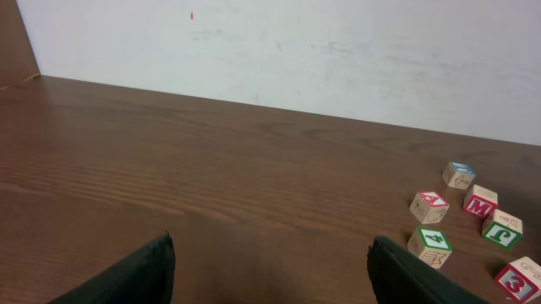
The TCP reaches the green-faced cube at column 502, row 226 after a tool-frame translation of 27.9 cm right, 15.3 cm down and 18.6 cm forward.
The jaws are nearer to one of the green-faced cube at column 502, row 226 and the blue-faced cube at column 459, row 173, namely the green-faced cube.
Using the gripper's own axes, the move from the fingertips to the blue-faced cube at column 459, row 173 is 28.7 cm right, 14.1 cm down and 29.2 cm forward.
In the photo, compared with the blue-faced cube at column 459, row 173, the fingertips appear lower.
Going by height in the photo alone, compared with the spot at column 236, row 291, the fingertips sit higher.
